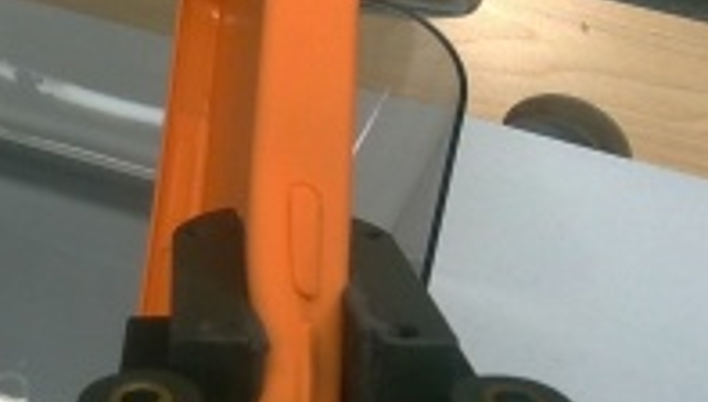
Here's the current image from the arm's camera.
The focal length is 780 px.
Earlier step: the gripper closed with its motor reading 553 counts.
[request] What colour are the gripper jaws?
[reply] The gripper jaws are black.
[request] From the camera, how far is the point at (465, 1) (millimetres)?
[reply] 202mm
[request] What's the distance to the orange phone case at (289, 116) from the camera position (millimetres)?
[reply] 90mm
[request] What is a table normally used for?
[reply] Supporting things placed on it
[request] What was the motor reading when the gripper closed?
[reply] 553 counts
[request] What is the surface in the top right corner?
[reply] A wooden tabletop
